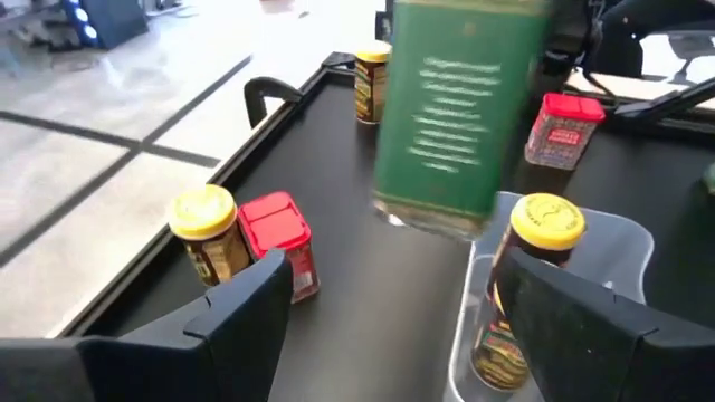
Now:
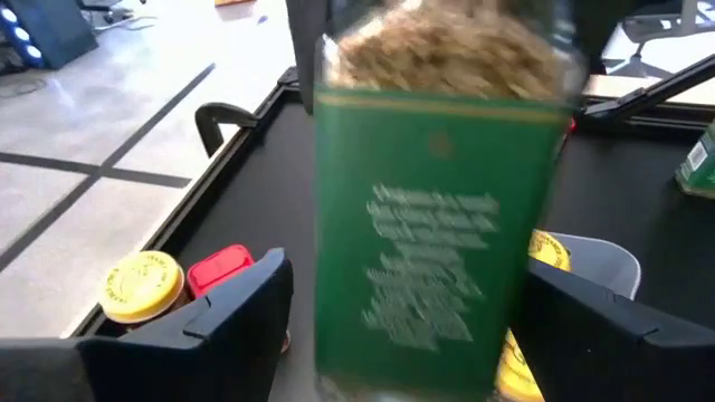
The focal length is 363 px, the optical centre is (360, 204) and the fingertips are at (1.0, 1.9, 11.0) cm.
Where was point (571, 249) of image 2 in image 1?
[589, 223]
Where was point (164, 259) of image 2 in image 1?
[222, 193]
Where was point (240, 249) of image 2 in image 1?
[285, 195]
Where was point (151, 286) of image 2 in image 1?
[211, 211]
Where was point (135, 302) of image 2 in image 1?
[198, 222]
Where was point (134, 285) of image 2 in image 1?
[197, 208]
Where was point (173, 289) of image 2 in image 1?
[229, 217]
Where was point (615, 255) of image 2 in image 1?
[630, 230]
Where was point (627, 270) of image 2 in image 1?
[640, 245]
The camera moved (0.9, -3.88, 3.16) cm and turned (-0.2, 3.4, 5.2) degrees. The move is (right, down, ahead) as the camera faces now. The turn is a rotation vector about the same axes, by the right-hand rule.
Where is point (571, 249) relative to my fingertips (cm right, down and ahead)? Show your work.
Same point in image 1: (589, 223)
Lens distortion: small
Without the rotation = (589, 223) rotated by (0.2, -3.4, -5.2) degrees = (561, 202)
Parallax in y = 202 - 249 = -47 px
Pixels from centre = 202 - 204 = -2 px
Depth = (focal length * move down - pixels from centre * move ahead) / parallax = (363 * (-3.88) - (-2) * 3.16) / (-47) = (-1408.44 - (-6.32)) / (-47) = -1402.12 / (-47) = 29.8 cm
Right of the camera: about 17.5 cm
Down from the camera: about 3.7 cm
Offset = (right, down, depth) - fingertips = (17.5, 3.7, 29.8) - (1.0, 1.9, 11.0) = (16.5, 1.8, 18.8) cm
Between the fingers? no
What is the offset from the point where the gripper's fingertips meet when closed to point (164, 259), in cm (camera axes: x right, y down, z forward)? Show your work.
Same point in image 1: (222, 193)
Lens distortion: small
Without the rotation = (222, 193) rotated by (0.2, -3.4, -5.2) degrees = (196, 205)
Parallax in y = 205 - 259 = -54 px
Pixels from centre = 205 - 204 = 1 px
Depth = (focal length * move down - pixels from centre * move ahead) / parallax = (363 * (-3.88) - 1 * 3.16) / (-54) = (-1408.44 - 3.16) / (-54) = -1411.6 / (-54) = 26.1 cm
Right of the camera = (x - centre x) * depth / focal length = (164 - 360) * 26.1 / 363 = -14.1 cm
Down from the camera = (y - centre y) * depth / focal length = (259 - 204) * 26.1 / 363 = 4.0 cm
Offset = (right, down, depth) - fingertips = (-14.1, 4.0, 26.1) - (1.0, 1.9, 11.0) = (-15.1, 2.1, 15.1) cm
Between the fingers? no
